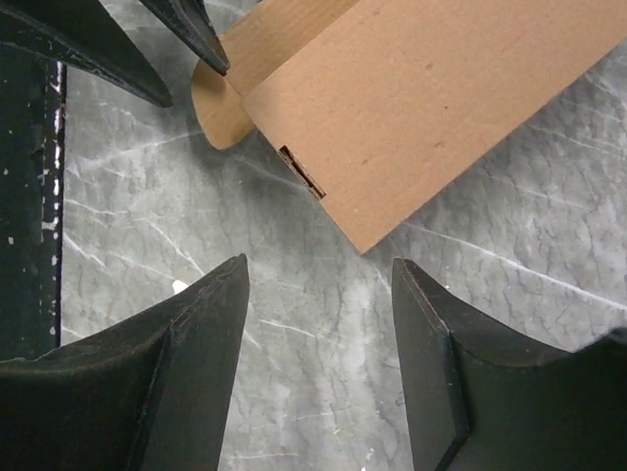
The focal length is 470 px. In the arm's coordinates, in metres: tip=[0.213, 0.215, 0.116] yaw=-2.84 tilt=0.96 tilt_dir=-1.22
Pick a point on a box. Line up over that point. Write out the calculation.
Box: pixel (401, 54)
Spot straight below the gripper: (343, 264)
Gap right in the image ~ 0.030 m
Gap up in the image ~ 0.095 m
Image right, in the arm's axes = (cos(yaw), sin(yaw)) = (cos(-2.84), sin(-2.84)) = (-0.955, -0.297)
Image up, in the arm's axes = (-sin(yaw), cos(yaw)) = (0.297, -0.955)
Move = gap right * image right + gap up * image up = 0.030 * (-0.955, -0.297) + 0.095 * (0.297, -0.955) = (0.000, -0.100) m
Goal = tip + move = (0.213, 0.215) + (0.000, -0.100) = (0.213, 0.115) m
Distance to move = sqrt(0.000**2 + (-0.100)**2) = 0.100 m
Lined up before the move (within 0.02 m)? 0.100 >= 0.02, so no
